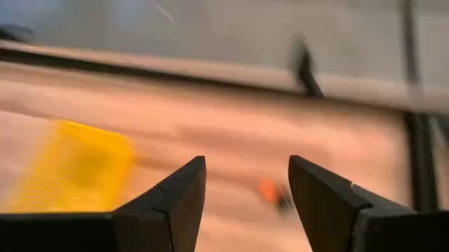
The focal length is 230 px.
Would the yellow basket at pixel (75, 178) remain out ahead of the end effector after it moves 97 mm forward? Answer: Yes.
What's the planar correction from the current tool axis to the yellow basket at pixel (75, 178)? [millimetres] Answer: Left: 236 mm, down: 133 mm.
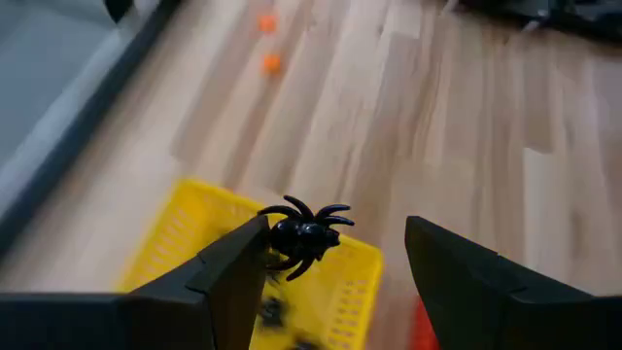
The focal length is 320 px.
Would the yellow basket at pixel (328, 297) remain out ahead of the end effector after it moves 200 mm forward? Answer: No.
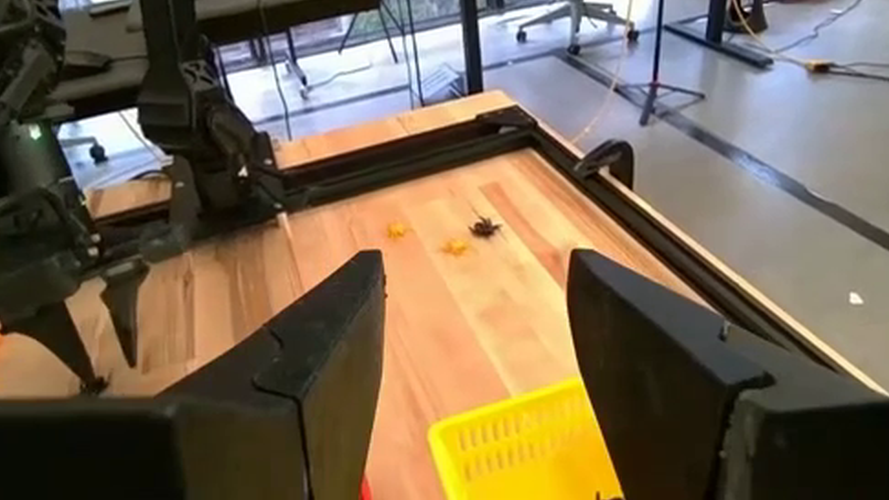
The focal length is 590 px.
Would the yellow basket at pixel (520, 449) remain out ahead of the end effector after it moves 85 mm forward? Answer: Yes.
